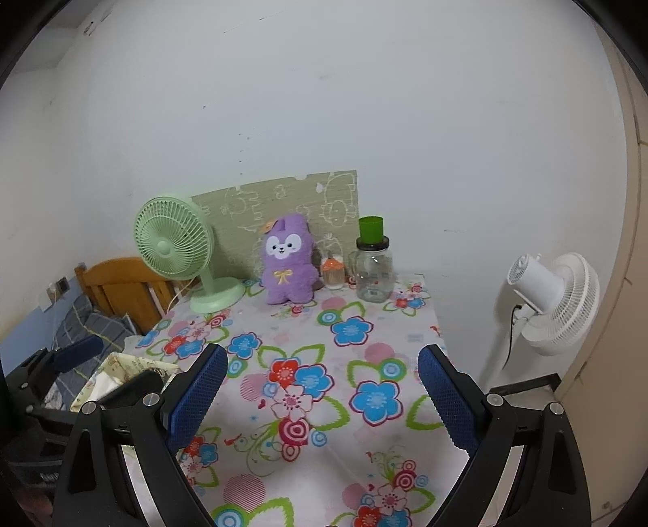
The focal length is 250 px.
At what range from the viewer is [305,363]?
1.401 ft

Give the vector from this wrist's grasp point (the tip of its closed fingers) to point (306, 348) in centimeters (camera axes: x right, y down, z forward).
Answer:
(-3.0, 9.7, 33.1)

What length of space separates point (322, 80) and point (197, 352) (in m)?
0.69

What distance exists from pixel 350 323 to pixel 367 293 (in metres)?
0.09

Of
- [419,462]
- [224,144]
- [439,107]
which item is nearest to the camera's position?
[419,462]

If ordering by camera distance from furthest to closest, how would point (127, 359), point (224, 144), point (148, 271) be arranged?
point (148, 271) → point (224, 144) → point (127, 359)

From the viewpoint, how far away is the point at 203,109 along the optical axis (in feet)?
1.72

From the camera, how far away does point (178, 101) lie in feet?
1.67

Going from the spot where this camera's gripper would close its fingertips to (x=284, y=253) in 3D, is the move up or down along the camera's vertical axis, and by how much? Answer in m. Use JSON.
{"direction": "up", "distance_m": 0.094}

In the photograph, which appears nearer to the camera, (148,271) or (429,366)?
(429,366)

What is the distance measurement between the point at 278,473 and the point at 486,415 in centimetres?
29.9

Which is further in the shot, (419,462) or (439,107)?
(439,107)

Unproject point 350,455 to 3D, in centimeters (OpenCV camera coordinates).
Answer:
(3.7, 22.9, 26.3)

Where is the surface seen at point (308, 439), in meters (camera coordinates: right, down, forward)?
(-0.019, 0.221, 0.291)

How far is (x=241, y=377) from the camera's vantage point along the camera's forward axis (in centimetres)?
40.8

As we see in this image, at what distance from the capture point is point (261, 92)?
1.617 feet

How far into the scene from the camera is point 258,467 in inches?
9.96

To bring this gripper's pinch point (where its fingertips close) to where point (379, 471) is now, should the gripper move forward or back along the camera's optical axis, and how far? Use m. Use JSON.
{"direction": "forward", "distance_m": 0.104}

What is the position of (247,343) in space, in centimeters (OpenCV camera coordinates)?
(-15.4, 13.7, 48.9)

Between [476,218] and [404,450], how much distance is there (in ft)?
1.90

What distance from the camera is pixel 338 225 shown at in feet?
2.11

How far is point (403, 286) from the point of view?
0.60m

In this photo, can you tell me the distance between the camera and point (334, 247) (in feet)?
2.21

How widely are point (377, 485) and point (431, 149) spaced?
26.01 inches

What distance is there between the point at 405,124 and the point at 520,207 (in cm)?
39.7

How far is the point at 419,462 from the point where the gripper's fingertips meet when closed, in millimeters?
253

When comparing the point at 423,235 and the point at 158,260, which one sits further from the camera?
the point at 423,235
